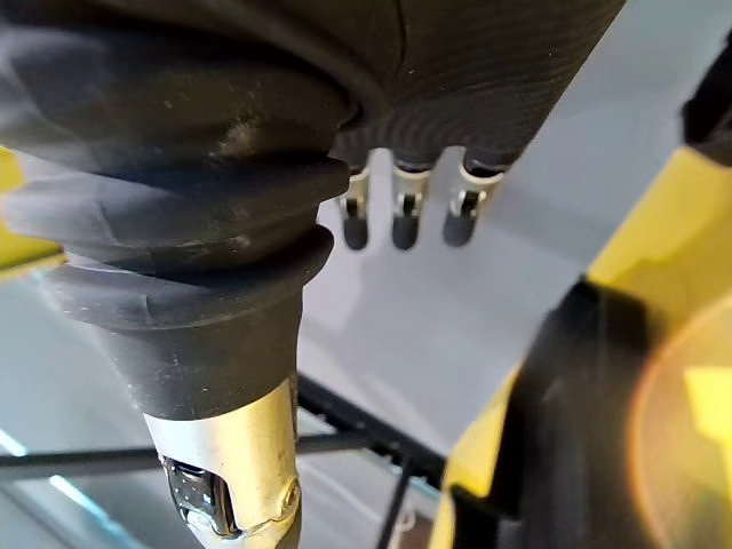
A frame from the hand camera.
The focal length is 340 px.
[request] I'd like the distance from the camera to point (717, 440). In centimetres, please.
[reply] 11.1 centimetres
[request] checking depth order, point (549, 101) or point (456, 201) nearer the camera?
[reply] Point (549, 101)
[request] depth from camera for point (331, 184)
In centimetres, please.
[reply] 6.4 centimetres
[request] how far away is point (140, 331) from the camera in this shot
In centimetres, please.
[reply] 6.1 centimetres
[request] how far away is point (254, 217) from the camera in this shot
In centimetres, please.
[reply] 5.5 centimetres
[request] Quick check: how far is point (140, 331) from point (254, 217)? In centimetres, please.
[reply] 2.9 centimetres
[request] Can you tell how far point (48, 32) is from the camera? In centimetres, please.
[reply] 3.7 centimetres
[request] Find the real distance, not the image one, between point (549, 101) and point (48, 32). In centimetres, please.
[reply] 7.8 centimetres
